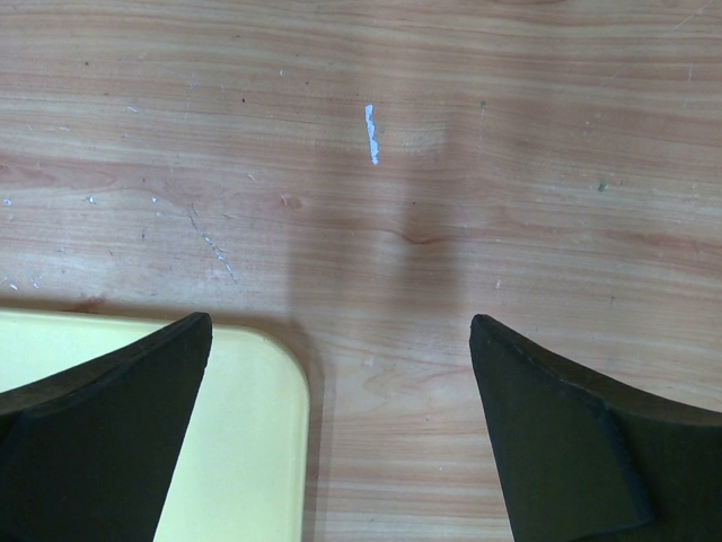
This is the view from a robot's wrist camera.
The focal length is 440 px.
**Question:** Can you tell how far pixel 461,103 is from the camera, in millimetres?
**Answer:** roughly 194 millimetres

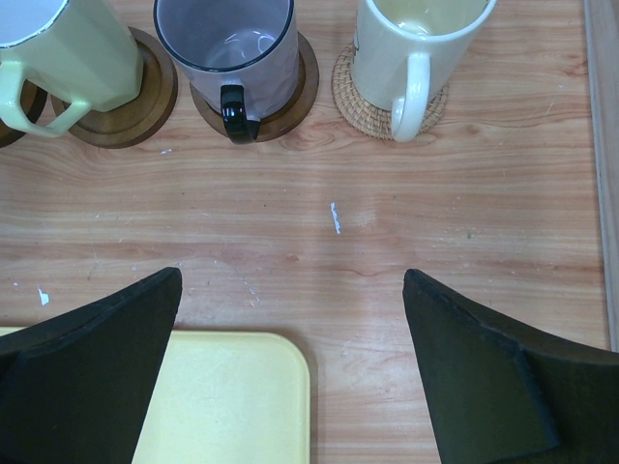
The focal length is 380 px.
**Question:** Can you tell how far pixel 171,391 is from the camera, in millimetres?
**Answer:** roughly 293 millimetres

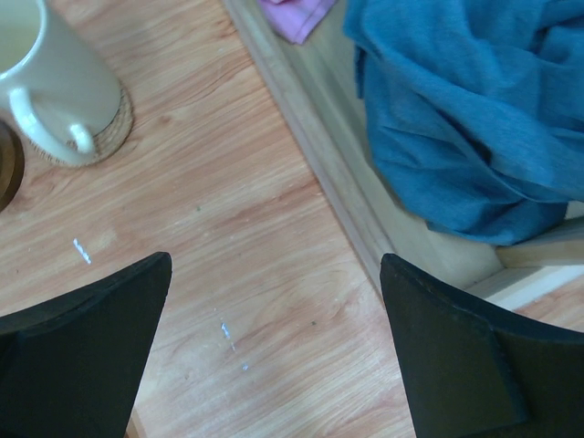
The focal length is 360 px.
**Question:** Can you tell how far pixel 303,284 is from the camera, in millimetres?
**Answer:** roughly 289 millimetres

